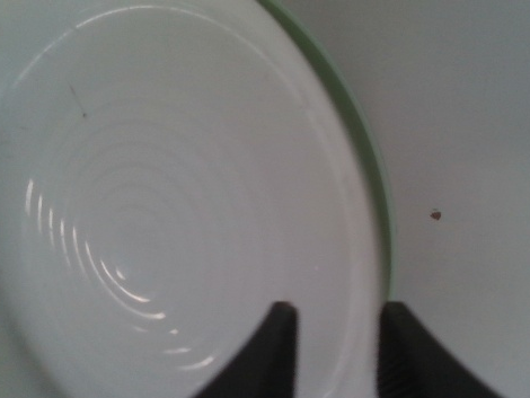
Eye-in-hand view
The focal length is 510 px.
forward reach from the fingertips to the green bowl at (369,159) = 0.072 meters
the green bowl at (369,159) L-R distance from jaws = right: 0.014 meters
